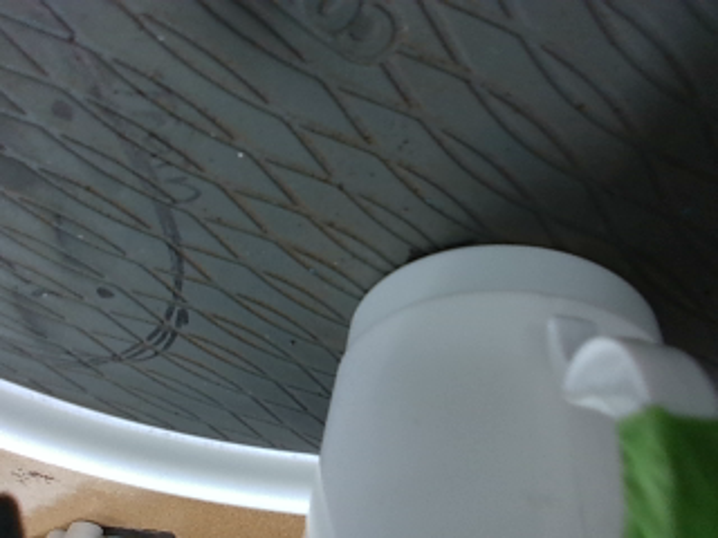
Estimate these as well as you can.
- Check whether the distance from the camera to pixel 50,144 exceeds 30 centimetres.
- nope
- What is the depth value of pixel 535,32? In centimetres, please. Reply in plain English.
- Pixel 535,32 sits 9.4 centimetres from the camera.
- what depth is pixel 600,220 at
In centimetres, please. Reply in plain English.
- By my estimate, pixel 600,220 is 11.7 centimetres from the camera.
